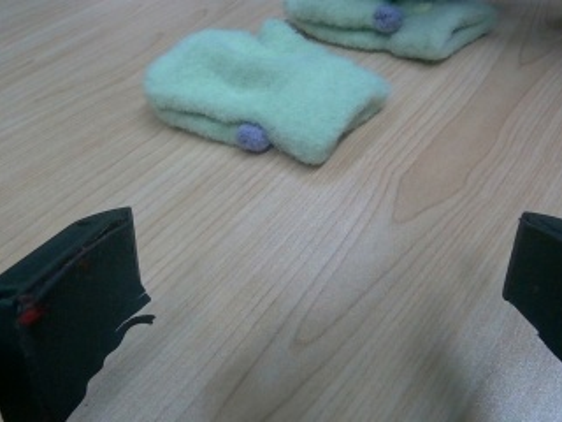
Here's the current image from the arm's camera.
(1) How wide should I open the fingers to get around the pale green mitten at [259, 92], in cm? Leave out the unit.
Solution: 10.8
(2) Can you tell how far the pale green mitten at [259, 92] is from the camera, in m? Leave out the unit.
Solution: 0.180
